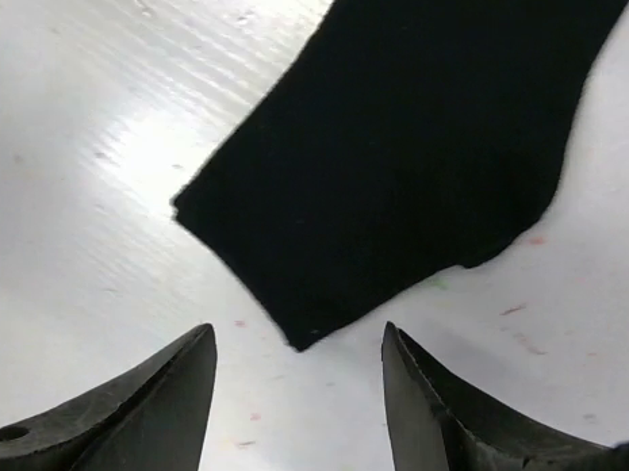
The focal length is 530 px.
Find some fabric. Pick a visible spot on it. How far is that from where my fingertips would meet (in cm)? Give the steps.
Where the fingertips would meet: at (296, 340), depth ≈ 14.9 cm
Fabric: at (399, 156), depth ≈ 18.8 cm
Ahead = object depth − fingertip depth = 18.8 − 14.9 = 3.9 cm
Right of the fingertips ≈ 3.5 cm
Down from the fingertips ≈ -6.0 cm
Straight-line distance = √(ahead² + right² + down²) = √(3.9² + 3.5² + (-6.0)²) = 8.0 cm
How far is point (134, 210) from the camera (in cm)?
20.9
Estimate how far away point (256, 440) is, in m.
0.231
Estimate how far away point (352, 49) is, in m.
0.180
